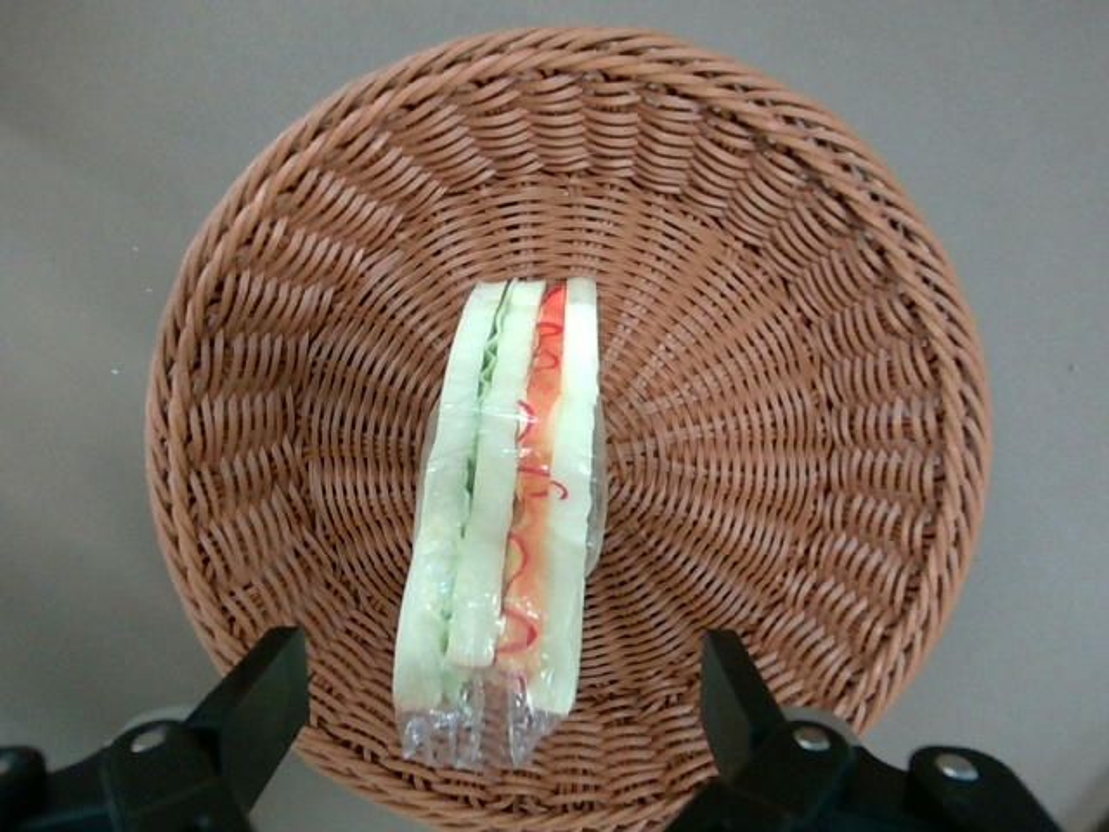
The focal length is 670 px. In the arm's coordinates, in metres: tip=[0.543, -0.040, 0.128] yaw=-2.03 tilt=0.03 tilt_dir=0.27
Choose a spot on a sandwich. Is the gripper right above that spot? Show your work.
Sandwich: at (501, 520)
Spot straight below the gripper: (512, 623)
Gap right in the image ≈ -0.004 m
Gap up in the image ≈ 0.022 m
Image right, in the arm's axes = (cos(yaw), sin(yaw)) = (cos(-2.03), sin(-2.03)) = (-0.443, -0.896)
Image up, in the arm's axes = (-sin(yaw), cos(yaw)) = (0.896, -0.443)
Move = gap right × image right + gap up × image up = -0.004 × (-0.443, -0.896) + 0.022 × (0.896, -0.443) = (0.021, -0.006) m
Target = tip + move = (0.543, -0.040) + (0.021, -0.006) = (0.564, -0.046) m
Length of the move = √(0.021² + (-0.006)²) = 0.022 m
Lined up (within 0.02 m)? 0.022 ≥ 0.02, so no
